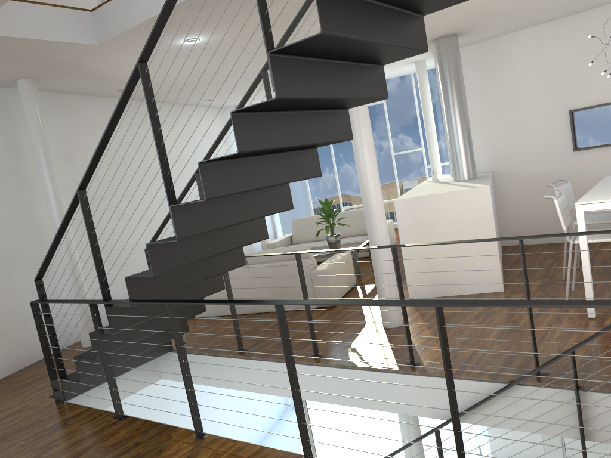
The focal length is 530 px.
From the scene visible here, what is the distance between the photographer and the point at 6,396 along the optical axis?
3.85 meters

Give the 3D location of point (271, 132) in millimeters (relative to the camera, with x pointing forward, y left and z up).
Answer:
(2332, 149, 488)

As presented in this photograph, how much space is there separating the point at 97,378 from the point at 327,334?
166 centimetres

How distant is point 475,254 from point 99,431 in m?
2.95

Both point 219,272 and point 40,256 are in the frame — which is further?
point 40,256

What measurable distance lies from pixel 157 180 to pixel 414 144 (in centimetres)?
418

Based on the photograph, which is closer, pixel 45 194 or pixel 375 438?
pixel 375 438

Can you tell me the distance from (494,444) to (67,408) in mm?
2897

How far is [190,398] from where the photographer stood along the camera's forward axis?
2.62 meters

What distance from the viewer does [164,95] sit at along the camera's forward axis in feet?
21.0

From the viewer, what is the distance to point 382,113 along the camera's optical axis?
8.59 m

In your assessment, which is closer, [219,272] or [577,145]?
[219,272]

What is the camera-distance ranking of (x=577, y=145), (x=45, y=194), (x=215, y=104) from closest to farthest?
(x=45, y=194), (x=577, y=145), (x=215, y=104)

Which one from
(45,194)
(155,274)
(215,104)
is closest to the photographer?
(155,274)

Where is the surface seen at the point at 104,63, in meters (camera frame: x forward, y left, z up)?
(4.49, 1.71, 1.52)

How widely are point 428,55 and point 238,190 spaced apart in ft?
17.7

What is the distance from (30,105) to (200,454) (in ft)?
11.5

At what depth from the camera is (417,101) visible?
838cm

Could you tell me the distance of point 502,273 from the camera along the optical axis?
434 cm

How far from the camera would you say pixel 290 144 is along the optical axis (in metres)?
2.44

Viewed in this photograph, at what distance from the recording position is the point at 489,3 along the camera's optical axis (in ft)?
13.2

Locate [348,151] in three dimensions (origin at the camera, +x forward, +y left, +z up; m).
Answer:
(8.90, -0.72, 1.54)

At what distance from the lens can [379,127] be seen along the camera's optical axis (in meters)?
8.65
